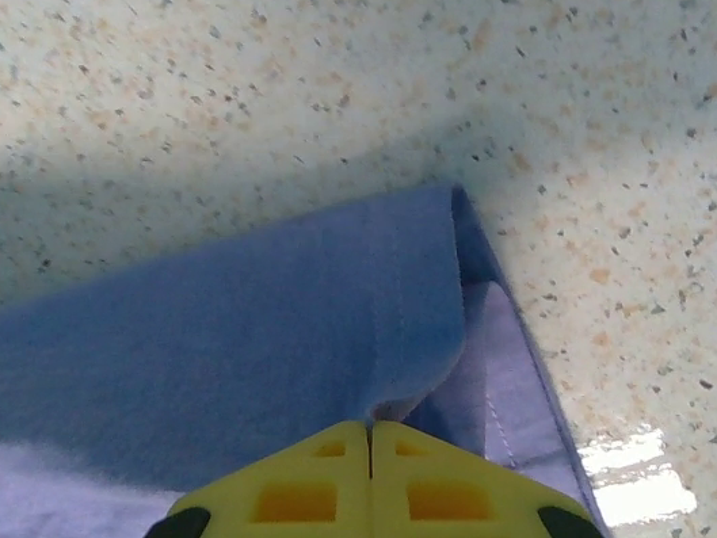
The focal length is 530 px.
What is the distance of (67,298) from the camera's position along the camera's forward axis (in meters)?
0.17

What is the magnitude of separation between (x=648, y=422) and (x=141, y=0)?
0.18 m

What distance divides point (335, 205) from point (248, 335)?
47 mm

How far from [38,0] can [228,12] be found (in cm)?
6.2

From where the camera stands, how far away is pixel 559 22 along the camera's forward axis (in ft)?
0.42

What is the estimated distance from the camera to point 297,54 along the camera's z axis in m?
0.14

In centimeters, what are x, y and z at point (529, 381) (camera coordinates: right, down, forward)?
(4.6, 3.1, 14.4)

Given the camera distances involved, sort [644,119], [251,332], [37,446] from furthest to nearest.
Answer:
[37,446] > [251,332] > [644,119]

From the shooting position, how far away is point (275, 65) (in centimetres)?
14.5

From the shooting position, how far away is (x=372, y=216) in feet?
0.47

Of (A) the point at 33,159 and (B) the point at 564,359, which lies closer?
(B) the point at 564,359

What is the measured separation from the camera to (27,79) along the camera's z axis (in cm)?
16.2

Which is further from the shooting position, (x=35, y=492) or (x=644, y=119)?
(x=35, y=492)

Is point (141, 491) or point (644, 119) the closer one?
point (644, 119)

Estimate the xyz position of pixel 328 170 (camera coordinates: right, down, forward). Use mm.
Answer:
(-8, -28, 147)

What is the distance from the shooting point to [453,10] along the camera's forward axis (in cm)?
13.3

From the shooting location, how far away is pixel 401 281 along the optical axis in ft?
0.45

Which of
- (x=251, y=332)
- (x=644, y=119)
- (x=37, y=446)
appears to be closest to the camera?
(x=644, y=119)

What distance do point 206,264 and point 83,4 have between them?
3.34 inches

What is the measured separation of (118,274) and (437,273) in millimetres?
101

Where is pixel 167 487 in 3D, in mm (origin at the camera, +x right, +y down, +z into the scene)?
(-62, 71, 174)

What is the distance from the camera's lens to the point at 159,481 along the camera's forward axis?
0.17 m

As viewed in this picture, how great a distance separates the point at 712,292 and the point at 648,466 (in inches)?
1.98
